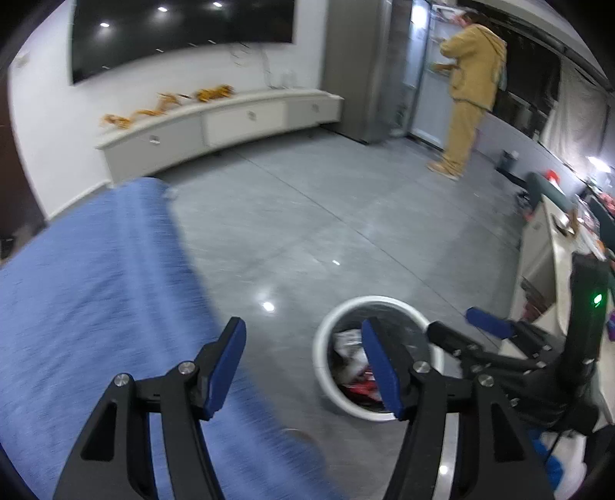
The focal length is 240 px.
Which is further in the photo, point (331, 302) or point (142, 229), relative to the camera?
point (331, 302)

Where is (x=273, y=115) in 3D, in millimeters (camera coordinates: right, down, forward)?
(-206, -987, 1405)

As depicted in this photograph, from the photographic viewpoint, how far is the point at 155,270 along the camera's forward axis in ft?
0.707

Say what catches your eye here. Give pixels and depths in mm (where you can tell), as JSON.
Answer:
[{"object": "grey floor", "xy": [308, 231], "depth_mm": 992}, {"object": "person", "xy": [467, 96], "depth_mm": 1096}, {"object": "blue blanket", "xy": [96, 289]}, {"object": "white bin", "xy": [351, 363], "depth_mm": 486}]

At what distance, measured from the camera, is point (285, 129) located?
1554 mm

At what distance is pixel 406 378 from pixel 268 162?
5.018 ft

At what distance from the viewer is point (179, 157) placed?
1.158 m

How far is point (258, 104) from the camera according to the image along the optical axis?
1275mm

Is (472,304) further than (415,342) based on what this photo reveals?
Yes

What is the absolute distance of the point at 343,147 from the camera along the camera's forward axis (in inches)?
68.05

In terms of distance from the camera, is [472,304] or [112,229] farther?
[472,304]

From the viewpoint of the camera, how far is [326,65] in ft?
5.107

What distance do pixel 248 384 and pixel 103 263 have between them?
0.743 ft

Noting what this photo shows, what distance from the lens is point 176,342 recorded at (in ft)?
0.554

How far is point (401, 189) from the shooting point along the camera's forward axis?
134.0 centimetres

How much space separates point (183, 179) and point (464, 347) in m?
1.505

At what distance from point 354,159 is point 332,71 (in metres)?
0.908

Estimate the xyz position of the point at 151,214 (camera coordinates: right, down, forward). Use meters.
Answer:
(-0.213, -0.063, 0.276)
